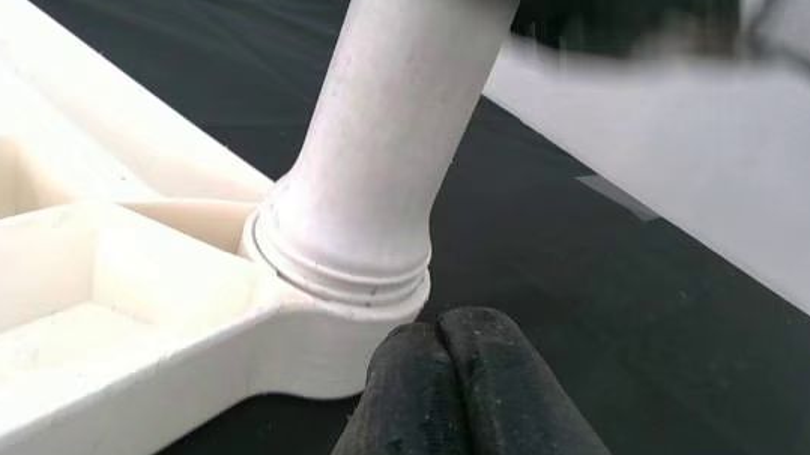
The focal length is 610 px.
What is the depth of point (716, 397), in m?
0.324
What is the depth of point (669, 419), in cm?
29.3
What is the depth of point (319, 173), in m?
0.186
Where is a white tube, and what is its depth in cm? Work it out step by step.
Pixel: (341, 227)
Edges: (322, 95), (455, 151)
Span in pixels = √((455 − 322)² + (151 − 95)²) = 144 px
Physical span ≈ 4.3 cm
Distance = focal length × physical span ÷ span in pixels = 610 × 4.3 ÷ 144 = 18.2 cm
